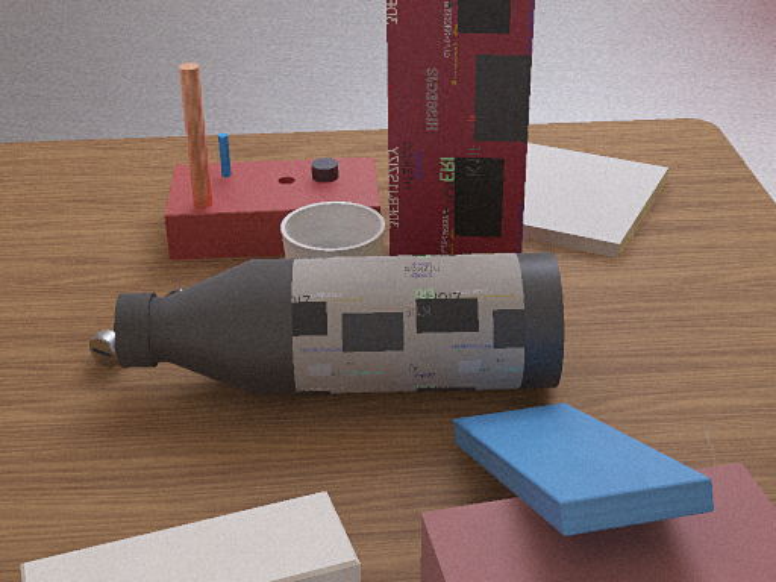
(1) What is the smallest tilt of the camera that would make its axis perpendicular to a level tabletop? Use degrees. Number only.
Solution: 59
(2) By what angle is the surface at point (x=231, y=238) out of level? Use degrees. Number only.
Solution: 90
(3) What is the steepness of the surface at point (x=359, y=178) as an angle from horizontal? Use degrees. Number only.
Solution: 0
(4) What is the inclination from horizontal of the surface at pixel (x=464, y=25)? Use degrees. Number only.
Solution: 90
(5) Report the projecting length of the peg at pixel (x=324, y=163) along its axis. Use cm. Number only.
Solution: 0.8
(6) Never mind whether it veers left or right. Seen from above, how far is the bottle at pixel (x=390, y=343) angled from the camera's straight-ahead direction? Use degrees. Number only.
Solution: 89
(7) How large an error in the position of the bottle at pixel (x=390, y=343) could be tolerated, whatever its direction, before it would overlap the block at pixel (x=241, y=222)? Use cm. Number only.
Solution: 8.0
